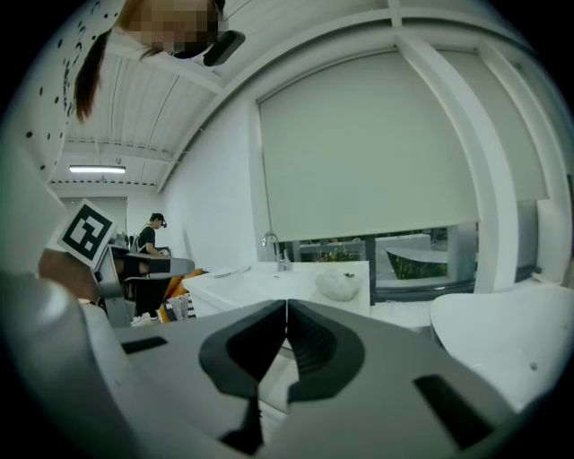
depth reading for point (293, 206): 1.024 m
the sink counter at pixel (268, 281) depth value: 0.745 m
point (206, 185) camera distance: 1.394 m
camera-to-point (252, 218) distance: 1.020 m
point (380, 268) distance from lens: 1.380 m
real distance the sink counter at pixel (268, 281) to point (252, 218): 0.505 m
